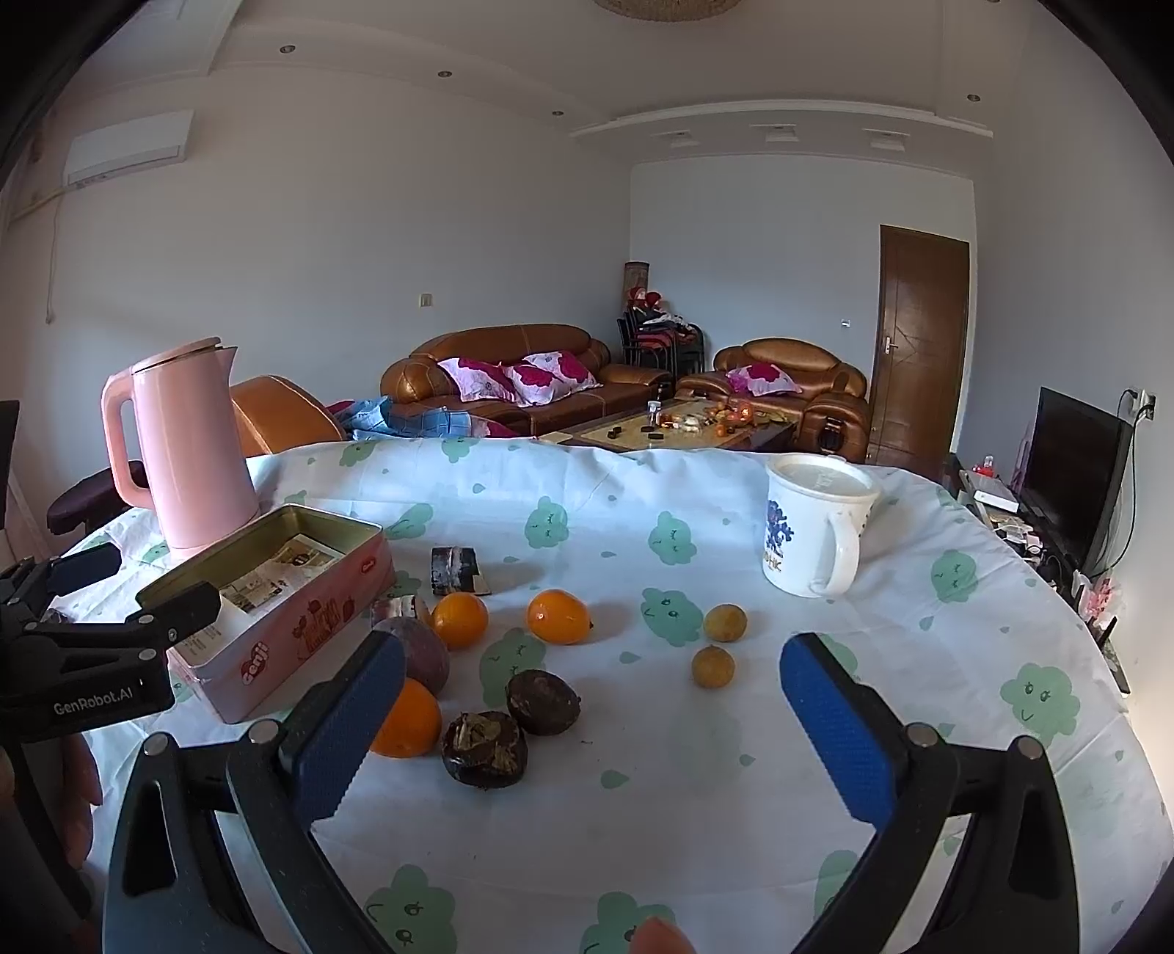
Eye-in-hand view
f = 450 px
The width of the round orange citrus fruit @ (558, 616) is 1.8 inches.
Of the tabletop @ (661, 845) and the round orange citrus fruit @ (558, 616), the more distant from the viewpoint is the round orange citrus fruit.
